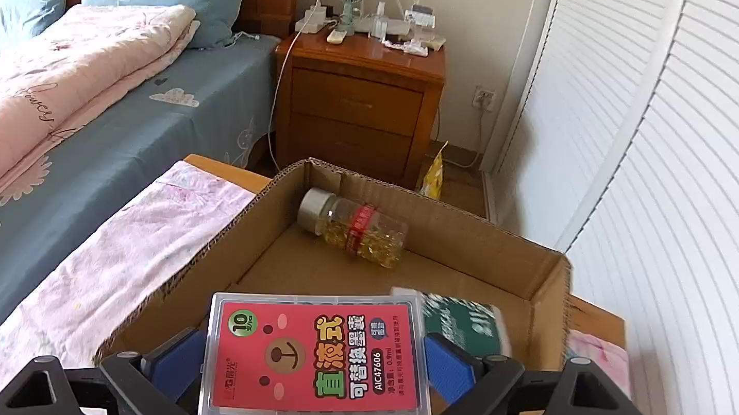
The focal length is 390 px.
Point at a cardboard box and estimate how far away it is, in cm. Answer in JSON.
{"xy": [456, 254], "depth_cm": 32.4}
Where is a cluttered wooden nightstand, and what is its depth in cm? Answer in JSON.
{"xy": [356, 103], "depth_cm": 104.1}
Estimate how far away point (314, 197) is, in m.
0.33
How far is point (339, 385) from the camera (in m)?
0.12
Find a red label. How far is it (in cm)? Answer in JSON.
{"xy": [282, 357], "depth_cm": 13.1}
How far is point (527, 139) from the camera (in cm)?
109.7
